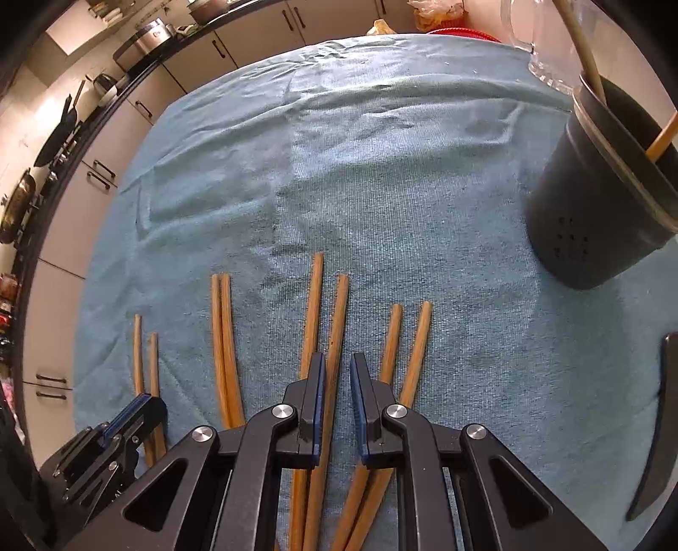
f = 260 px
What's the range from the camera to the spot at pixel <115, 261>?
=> 209 millimeters
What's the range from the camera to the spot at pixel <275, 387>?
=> 133 millimeters
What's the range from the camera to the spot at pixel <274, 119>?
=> 201 millimeters
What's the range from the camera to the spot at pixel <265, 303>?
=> 148 millimeters
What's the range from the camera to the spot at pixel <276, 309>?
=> 146 millimeters
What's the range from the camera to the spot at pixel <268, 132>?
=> 197 millimeters
